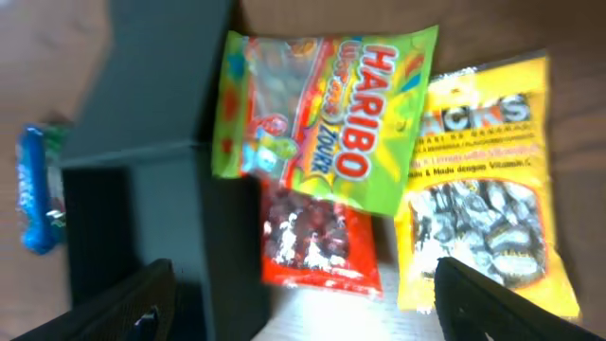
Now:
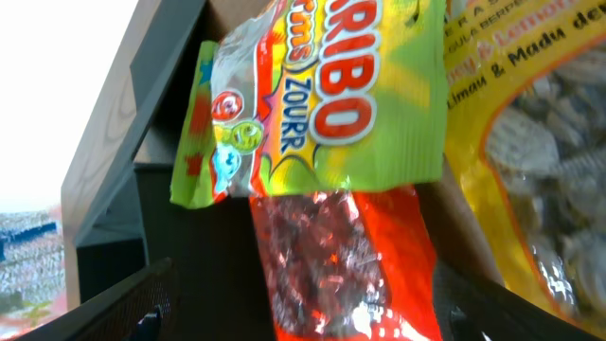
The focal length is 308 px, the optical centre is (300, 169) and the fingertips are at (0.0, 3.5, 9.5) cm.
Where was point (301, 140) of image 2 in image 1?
[326, 168]
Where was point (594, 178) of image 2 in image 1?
[442, 223]
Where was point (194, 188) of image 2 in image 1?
[226, 164]
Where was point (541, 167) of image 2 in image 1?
[428, 214]
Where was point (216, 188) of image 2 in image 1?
[242, 167]
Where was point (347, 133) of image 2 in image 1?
[353, 174]
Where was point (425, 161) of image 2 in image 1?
[391, 206]
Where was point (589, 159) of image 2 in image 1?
[444, 215]
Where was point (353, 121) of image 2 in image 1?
[358, 169]
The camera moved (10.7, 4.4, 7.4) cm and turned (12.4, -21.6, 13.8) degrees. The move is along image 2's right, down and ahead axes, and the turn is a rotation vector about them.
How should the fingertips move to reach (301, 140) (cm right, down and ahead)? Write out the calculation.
Same point in image 1: (326, 168)
Lens distortion: small
Corrected for the turn = (326, 168) rotated by (-12.4, 21.6, -13.8) degrees = (462, 217)
Disparity in x = 462 − 301 = 161 px
Pixels from centre = 462 − 300 = 162 px
Depth = (focal length × move right − pixels from centre × move ahead) / disparity = (308 × 10.7 − 162 × 7.4) / 161 = (3295.6 − 1198.8) / 161 = 2096.8 / 161 = 13.0 cm
Right of the camera = (x − centre x) × depth / focal length = (301 − 300) × 13.0 / 308 = 0.0 cm
Down from the camera = (y − centre y) × depth / focal length = (140 − 169) × 13.0 / 308 = -1.2 cm
Offset = (right, down, depth) − fingertips = (0.0, -1.2, 13.0) − (0.0, 3.5, 9.5) = (0.0, -4.7, 3.5) cm
Is that point where the fingertips would close? no
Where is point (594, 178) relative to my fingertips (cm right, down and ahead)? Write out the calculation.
Same point in image 1: (442, 223)
Lens distortion: small
Corrected for the turn = (442, 223) rotated by (-12.4, 21.6, -13.8) degrees = (664, 258)
Disparity in y = 258 − 178 = 80 px
Pixels from centre = 258 − 169 = 89 px
Depth = (focal length × move down − pixels from centre × move ahead) / disparity = (308 × 4.4 − 89 × 7.4) / 80 = (1355.2 − 658.6) / 80 = 696.6 / 80 = 8.7 cm
Right of the camera = (x − centre x) × depth / focal length = (594 − 300) × 8.7 / 308 = 8.3 cm
Down from the camera = (y − centre y) × depth / focal length = (178 − 169) × 8.7 / 308 = 0.3 cm
Offset = (right, down, depth) − fingertips = (8.3, 0.3, 8.7) − (0.0, 3.5, 9.5) = (8.3, -3.2, -0.8) cm
Is that point where the fingertips would close? no
